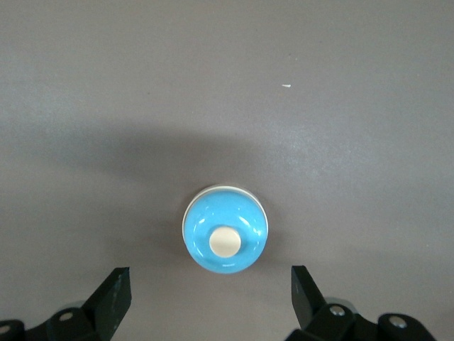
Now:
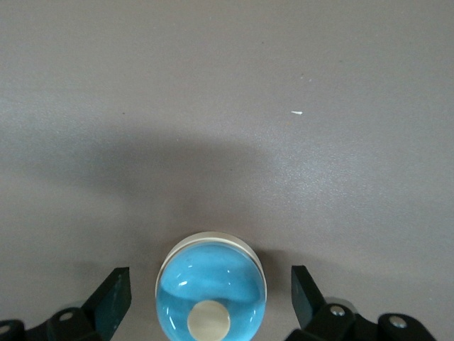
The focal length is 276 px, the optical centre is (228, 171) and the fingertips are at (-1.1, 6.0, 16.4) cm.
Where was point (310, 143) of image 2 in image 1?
[298, 110]
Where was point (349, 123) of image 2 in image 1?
[329, 92]
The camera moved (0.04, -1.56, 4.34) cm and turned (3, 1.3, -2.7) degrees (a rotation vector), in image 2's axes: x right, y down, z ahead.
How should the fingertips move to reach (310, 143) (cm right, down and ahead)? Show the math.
Same point in image 1: (298, 110)
Lens distortion: small
Corrected for the turn = (298, 110) rotated by (-3, -1.3, 2.7) degrees = (293, 128)
Parallax in x = 293 - 310 = -17 px
Pixels from centre = 293 - 228 = 65 px
Depth = (focal length * move right - pixels from centre * move ahead) / parallax = (276 * 0.04 - 65 * 4.34) / (-17) = (11.04 - 282.1) / (-17) = -271.06 / (-17) = 15.9 cm
Right of the camera = (x - centre x) * depth / focal length = (310 - 228) * 15.9 / 276 = 4.7 cm
Down from the camera = (y - centre y) * depth / focal length = (143 - 171) * 15.9 / 276 = -1.6 cm
Offset = (right, down, depth) - fingertips = (4.7, -1.6, 15.9) - (-1.1, 6.0, 16.4) = (5.8, -7.6, -0.5) cm
Would the fingertips close on that exact spot? no
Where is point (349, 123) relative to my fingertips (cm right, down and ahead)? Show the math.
Same point in image 1: (329, 92)
Lens distortion: small
Corrected for the turn = (329, 92) rotated by (-3, -1.3, 2.7) degrees = (324, 113)
Parallax in x = 324 - 349 = -25 px
Pixels from centre = 324 - 228 = 96 px
Depth = (focal length * move right - pixels from centre * move ahead) / parallax = (276 * 0.04 - 96 * 4.34) / (-25) = (11.04 - 416.64) / (-25) = -405.6 / (-25) = 16.2 cm
Right of the camera = (x - centre x) * depth / focal length = (349 - 228) * 16.2 / 276 = 7.1 cm
Down from the camera = (y - centre y) * depth / focal length = (123 - 171) * 16.2 / 276 = -2.8 cm
Offset = (right, down, depth) - fingertips = (7.1, -2.8, 16.2) - (-1.1, 6.0, 16.4) = (8.2, -8.8, -0.2) cm
Would the fingertips close on that exact spot? no
